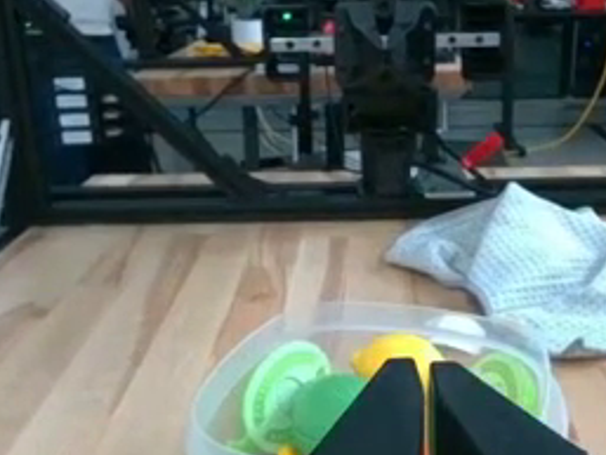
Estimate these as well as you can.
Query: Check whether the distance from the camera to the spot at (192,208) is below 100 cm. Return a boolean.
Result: True
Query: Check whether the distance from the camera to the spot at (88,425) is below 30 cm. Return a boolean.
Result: False
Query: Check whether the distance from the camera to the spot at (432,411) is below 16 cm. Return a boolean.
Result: True
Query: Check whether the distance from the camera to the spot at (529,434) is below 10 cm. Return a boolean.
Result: True
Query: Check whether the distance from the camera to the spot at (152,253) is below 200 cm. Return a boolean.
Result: True
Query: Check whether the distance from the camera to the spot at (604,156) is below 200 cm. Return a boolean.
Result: False
